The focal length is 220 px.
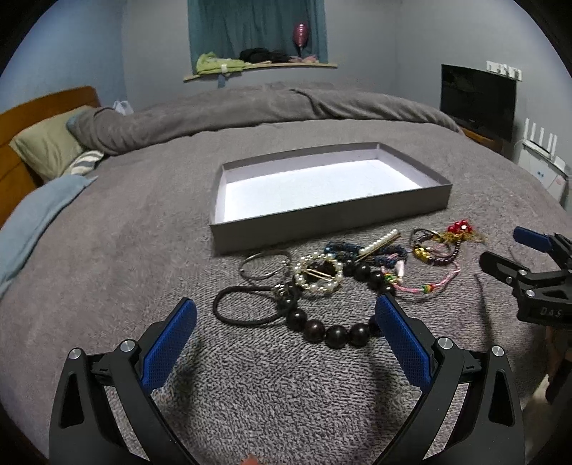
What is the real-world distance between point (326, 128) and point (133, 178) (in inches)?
22.36

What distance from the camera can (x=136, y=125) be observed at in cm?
69.9

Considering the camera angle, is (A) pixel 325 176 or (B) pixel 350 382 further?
(A) pixel 325 176

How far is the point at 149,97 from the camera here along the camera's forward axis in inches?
63.97

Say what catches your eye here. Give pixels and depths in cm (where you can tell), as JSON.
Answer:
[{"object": "rolled grey duvet", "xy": [250, 107], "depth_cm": 71.0}, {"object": "shallow grey box", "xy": [332, 218], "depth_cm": 20.6}, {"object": "wooden headboard", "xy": [21, 118]}, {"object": "pink cord", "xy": [426, 287]}, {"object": "black hair tie", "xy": [239, 307]}, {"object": "dark screen", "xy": [479, 100]}]

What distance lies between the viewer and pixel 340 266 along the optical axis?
0.170 meters

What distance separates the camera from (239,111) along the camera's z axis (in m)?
0.707

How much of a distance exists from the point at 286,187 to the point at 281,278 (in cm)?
17.2

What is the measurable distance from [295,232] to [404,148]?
423mm

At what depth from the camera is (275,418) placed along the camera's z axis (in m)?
0.090

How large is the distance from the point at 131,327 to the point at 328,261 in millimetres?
173

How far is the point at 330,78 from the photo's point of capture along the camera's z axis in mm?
1949

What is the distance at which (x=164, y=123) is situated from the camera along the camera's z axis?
27.31 inches

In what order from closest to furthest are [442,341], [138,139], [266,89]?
[442,341], [138,139], [266,89]

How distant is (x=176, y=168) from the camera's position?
447mm

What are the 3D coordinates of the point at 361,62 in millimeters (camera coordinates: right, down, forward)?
(860, -1988, 1818)

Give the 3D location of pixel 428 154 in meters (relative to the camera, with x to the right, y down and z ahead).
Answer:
(0.337, -0.195, 0.417)

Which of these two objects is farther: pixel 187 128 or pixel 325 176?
pixel 187 128
